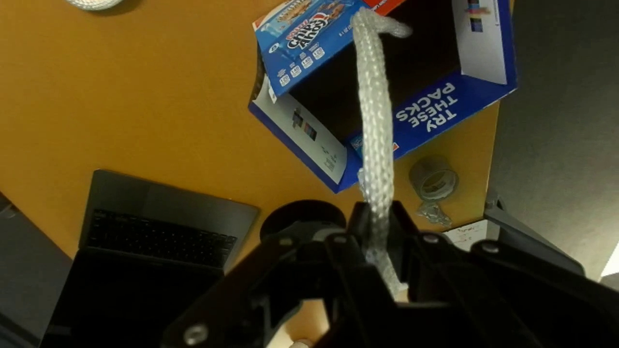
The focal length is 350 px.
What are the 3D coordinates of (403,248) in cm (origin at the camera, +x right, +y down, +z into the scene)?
(3.7, 2.9, 14.1)

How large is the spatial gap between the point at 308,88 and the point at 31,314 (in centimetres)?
323.7

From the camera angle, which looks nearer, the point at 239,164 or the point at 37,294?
the point at 239,164

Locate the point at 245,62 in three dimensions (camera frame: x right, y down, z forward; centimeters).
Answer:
(-10.0, -17.6, 54.9)

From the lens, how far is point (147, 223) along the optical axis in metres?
0.71

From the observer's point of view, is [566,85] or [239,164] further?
[566,85]

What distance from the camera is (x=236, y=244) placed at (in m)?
0.80

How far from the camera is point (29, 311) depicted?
2.68m

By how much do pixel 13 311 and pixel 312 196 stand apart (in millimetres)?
3079

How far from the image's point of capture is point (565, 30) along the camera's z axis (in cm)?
163.5

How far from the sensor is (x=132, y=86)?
543 mm

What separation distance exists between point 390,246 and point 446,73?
38.8 centimetres

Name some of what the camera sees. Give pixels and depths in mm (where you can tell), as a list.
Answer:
- rope [374,111]
- open box [431,113]: 437 mm

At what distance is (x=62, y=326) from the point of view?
0.64 metres

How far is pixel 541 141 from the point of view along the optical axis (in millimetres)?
2049

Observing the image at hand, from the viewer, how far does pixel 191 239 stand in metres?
0.76

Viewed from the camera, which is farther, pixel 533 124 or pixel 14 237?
pixel 14 237

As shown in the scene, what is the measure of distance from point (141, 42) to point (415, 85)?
15.68 inches
